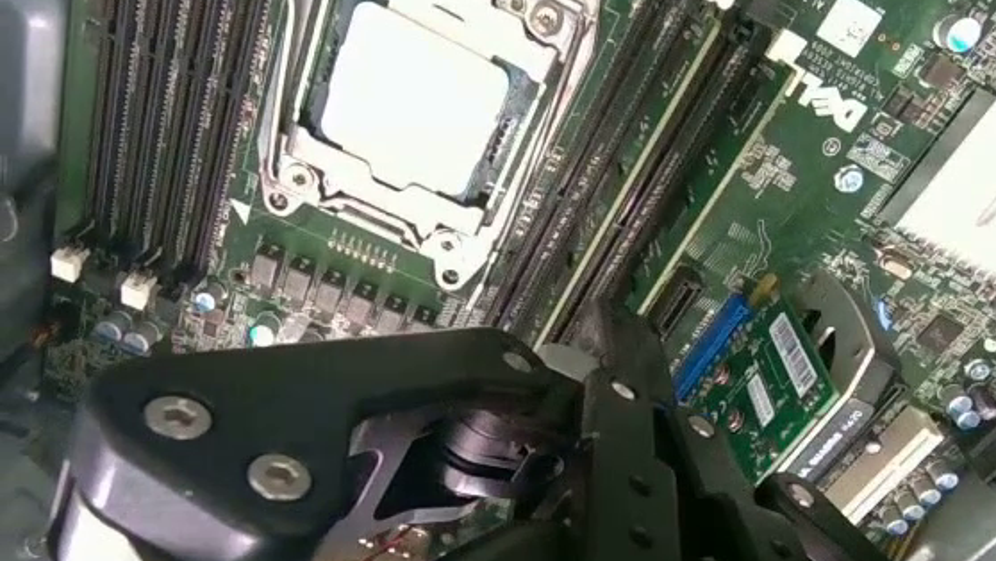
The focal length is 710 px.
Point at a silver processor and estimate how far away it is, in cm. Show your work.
Location: (420, 100)
Opposite edges: (333, 68), (485, 146)
Apparent size = √((485 − 333)² + (146 − 68)²) = 171 px
Physical size ≈ 4.4 cm
Depth = focal length × physical size ÷ apparent size = 710 × 4.4 ÷ 171 = 18.3 cm
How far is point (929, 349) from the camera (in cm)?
23.8
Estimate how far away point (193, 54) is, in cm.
18.8
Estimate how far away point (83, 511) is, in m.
0.070
